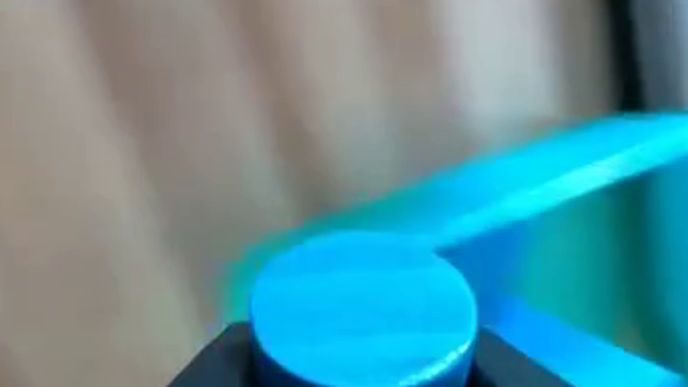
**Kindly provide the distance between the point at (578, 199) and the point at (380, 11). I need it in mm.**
120 millimeters

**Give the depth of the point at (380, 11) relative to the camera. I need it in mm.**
226 millimeters

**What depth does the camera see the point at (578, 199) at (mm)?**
280 millimeters

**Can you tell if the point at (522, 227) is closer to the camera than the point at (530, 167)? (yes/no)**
no

